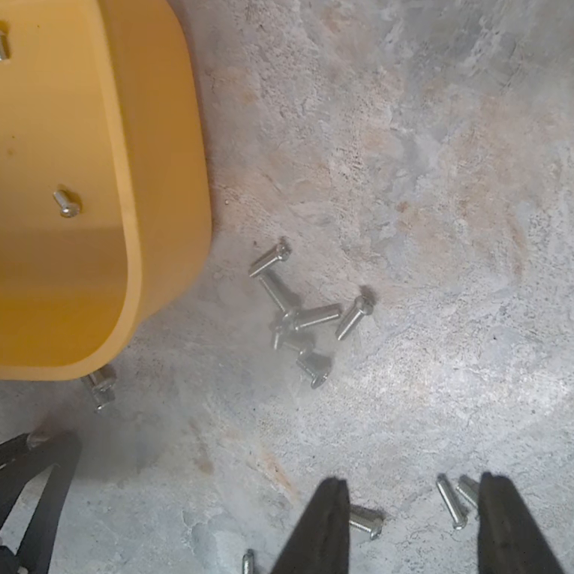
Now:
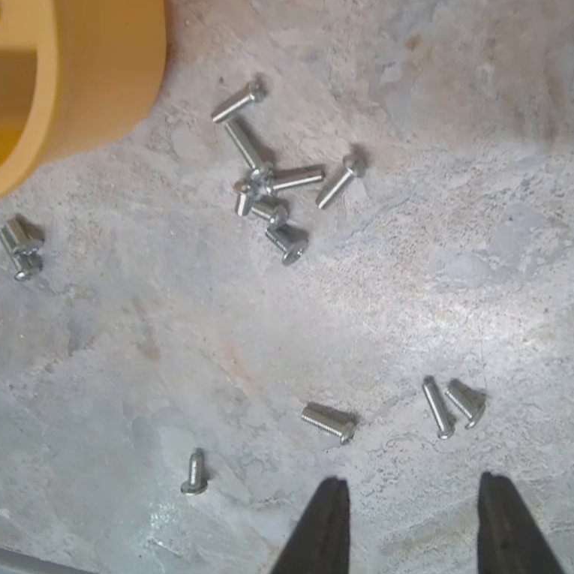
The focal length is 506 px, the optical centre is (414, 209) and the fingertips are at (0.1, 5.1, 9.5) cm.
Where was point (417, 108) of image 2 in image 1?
[410, 256]
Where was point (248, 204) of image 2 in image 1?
[281, 339]
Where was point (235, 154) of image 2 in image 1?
[268, 300]
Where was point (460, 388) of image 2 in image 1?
[468, 483]
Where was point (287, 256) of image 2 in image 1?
[314, 381]
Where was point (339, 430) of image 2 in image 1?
[368, 526]
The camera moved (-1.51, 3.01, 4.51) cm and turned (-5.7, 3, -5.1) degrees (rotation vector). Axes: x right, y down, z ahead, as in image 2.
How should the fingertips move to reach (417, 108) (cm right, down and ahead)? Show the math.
Match in image 1: (410, 256)
Lens distortion: small, but non-square pixels can throw off triangulation
Depth ≈ 18.1 cm
Right of the camera ≈ 0.1 cm
Down from the camera ≈ -3.4 cm
From the fingertips = (right, down, depth) - fingertips = (0.1, -3.4, 18.1) - (0.1, 5.1, 9.5) = (0.0, -8.5, 8.6) cm
If I closed now, would that point be between the fingertips? no
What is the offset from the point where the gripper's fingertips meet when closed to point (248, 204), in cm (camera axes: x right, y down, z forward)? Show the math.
Match in image 1: (281, 339)
Lens distortion: small, but non-square pixels can throw off triangulation
Depth ≈ 19.9 cm
Right of the camera = (x - centre x) · depth / focal length = (248 - 414) · 19.9 / 506 = -6.5 cm
Down from the camera = (y - centre y) · depth / focal length = (204 - 209) · 19.9 / 506 = -0.2 cm
From the fingertips = (right, down, depth) - fingertips = (-6.5, -0.2, 19.9) - (0.1, 5.1, 9.5) = (-6.6, -5.3, 10.4) cm
If I closed now, would that point be between the fingertips? no
